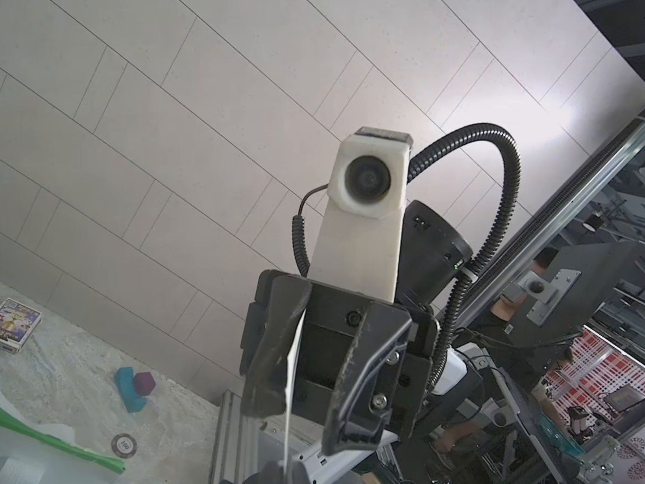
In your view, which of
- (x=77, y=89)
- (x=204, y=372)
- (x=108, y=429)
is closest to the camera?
(x=108, y=429)

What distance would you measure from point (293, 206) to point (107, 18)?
0.41 meters

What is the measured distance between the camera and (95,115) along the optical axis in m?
0.58

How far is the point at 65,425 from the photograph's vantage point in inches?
18.82

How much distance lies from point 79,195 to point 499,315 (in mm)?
836

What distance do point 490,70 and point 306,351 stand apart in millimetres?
642

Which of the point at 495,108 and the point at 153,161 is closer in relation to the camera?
the point at 153,161

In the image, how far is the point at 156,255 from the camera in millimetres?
668

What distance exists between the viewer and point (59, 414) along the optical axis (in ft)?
1.60

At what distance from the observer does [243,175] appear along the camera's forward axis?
2.145 feet

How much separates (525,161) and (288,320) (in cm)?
70.6

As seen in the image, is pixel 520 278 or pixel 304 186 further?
pixel 520 278

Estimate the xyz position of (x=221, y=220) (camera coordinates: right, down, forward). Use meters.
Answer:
(-0.195, -0.035, 0.670)

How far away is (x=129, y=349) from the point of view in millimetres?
714

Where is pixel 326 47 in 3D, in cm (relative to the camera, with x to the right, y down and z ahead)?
(0.1, -29.4, 61.6)

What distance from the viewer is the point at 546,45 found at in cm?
67.3

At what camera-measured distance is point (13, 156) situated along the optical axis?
57.8 cm

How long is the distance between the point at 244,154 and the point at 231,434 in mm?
496

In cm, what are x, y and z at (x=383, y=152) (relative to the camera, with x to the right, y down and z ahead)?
(3.1, -4.4, 20.3)

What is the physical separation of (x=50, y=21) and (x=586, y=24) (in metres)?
0.86

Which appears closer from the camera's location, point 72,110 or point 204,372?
point 72,110

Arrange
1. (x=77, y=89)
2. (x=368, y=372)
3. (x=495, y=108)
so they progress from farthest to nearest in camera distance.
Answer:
(x=495, y=108), (x=77, y=89), (x=368, y=372)

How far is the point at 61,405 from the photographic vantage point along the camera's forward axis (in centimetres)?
50.2
